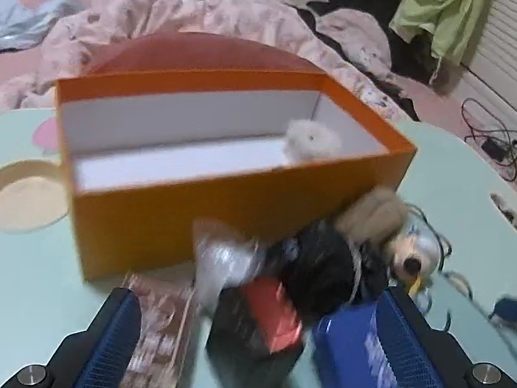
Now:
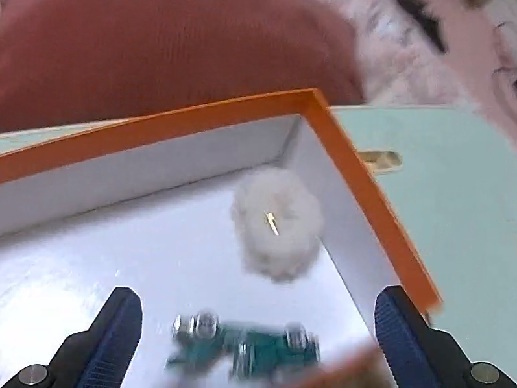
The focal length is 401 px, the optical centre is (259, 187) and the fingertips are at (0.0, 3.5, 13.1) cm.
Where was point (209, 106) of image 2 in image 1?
[259, 72]
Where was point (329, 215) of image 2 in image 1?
[343, 143]
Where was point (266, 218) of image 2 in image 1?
[306, 136]
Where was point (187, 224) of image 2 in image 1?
[251, 153]
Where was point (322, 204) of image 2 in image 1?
[340, 136]
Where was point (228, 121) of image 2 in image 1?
[270, 87]
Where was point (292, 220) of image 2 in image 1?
[320, 143]
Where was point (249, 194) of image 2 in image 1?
[291, 133]
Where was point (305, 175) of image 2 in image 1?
[329, 124]
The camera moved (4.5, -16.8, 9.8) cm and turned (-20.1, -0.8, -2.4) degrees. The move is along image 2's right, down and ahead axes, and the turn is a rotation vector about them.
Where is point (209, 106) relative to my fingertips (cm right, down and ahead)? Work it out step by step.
Match in image 1: (259, 72)
Lens distortion: small
With the camera's turn undone = (259, 72) rotated by (20.1, 0.8, 2.4) degrees = (274, -105)
Parallax in y = -105 - 106 = -211 px
Pixels from centre = -105 - 187 = -292 px
Depth = (focal length * move down - pixels from centre * move ahead) / parallax = (401 * (-16.8) - (-292) * 9.8) / (-211) = (-6736.8 - (-2861.6)) / (-211) = -3875.2 / (-211) = 18.4 cm
Right of the camera = (x - centre x) * depth / focal length = (209 - 259) * 18.4 / 401 = -2.3 cm
Down from the camera = (y - centre y) * depth / focal length = (106 - 187) * 18.4 / 401 = -3.7 cm
From the fingertips = (right, down, depth) - fingertips = (-2.3, -3.7, 18.4) - (0.0, 3.5, 13.1) = (-2.3, -7.2, 5.3) cm
Between the fingers? no
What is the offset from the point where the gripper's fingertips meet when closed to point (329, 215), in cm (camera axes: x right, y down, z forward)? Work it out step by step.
Match in image 1: (343, 143)
Lens distortion: small
With the camera's turn undone = (343, 143) rotated by (20.1, 0.8, 2.4) degrees = (363, -8)
Parallax in y = -8 - 215 = -223 px
Pixels from centre = -8 - 187 = -195 px
Depth = (focal length * move down - pixels from centre * move ahead) / parallax = (401 * (-16.8) - (-195) * 9.8) / (-223) = (-6736.8 - (-1911)) / (-223) = -4825.8 / (-223) = 21.6 cm
Right of the camera = (x - centre x) * depth / focal length = (329 - 259) * 21.6 / 401 = 3.8 cm
Down from the camera = (y - centre y) * depth / focal length = (215 - 187) * 21.6 / 401 = 1.5 cm
From the fingertips = (right, down, depth) - fingertips = (3.8, 1.5, 21.6) - (0.0, 3.5, 13.1) = (3.8, -2.0, 8.5) cm
Between the fingers? no
